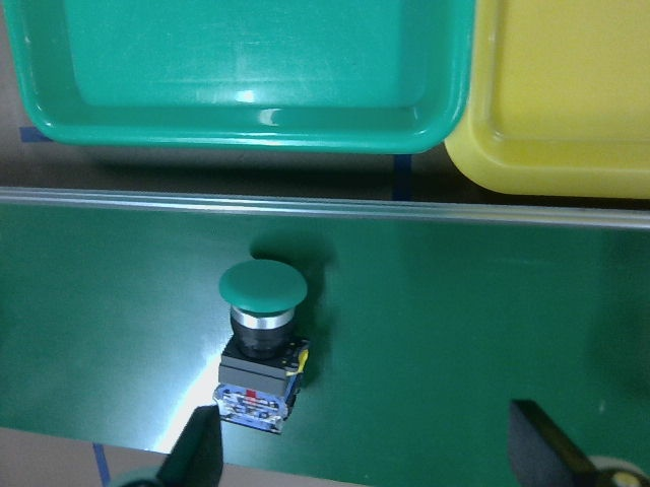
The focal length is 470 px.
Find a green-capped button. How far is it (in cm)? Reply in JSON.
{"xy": [258, 286], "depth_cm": 21.4}
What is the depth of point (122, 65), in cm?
27.7
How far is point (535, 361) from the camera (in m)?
0.214
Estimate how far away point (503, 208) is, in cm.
21.4
